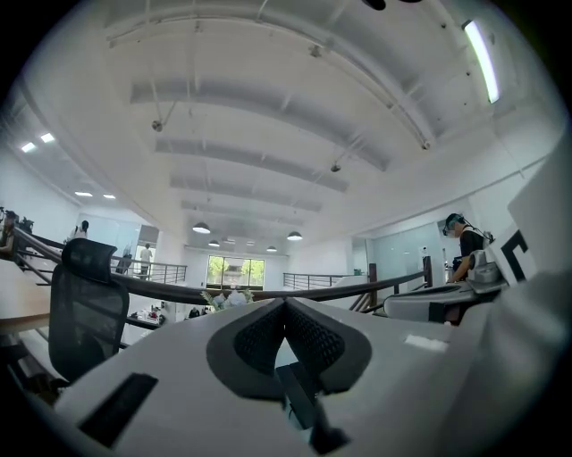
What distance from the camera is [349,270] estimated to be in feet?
13.610

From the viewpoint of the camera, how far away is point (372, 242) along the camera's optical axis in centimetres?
462.5

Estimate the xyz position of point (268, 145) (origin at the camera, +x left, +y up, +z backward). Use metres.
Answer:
(0.390, 1.933, -2.819)

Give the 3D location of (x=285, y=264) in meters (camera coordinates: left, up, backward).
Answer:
(-0.006, -2.034, -7.517)

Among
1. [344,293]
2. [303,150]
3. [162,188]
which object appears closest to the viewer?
[344,293]

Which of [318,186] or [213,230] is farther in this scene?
[213,230]

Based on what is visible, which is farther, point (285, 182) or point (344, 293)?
point (285, 182)

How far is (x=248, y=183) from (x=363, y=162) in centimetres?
329.0

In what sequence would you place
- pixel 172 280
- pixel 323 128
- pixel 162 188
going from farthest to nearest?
1. pixel 172 280
2. pixel 162 188
3. pixel 323 128

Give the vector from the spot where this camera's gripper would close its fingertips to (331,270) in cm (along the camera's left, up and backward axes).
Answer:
(-168.8, -147.2, -463.5)

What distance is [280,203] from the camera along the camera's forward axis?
15.577 feet

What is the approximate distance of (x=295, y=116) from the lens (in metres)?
2.045

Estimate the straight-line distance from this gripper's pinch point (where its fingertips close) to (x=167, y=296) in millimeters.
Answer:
750

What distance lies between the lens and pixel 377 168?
9.171 feet

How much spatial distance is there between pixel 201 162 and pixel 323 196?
12.885ft

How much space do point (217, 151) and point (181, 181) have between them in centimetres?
182.5

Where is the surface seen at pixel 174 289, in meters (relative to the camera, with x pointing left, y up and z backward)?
(0.545, -0.300, -0.521)

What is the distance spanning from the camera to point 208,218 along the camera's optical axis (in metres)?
5.379

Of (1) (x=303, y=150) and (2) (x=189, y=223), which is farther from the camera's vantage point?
(2) (x=189, y=223)

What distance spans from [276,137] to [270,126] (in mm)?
324

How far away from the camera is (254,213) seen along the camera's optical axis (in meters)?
5.412

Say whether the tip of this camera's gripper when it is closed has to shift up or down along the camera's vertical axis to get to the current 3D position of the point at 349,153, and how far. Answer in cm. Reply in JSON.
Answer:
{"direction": "up", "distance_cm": 172.2}

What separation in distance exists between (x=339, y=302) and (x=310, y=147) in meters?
3.394

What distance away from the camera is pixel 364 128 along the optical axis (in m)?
2.054

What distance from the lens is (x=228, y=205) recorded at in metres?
4.888

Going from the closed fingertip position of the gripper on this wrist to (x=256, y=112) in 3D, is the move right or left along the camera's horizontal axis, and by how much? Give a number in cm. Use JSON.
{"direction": "left", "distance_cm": 50.7}

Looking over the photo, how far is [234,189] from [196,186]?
1268 mm
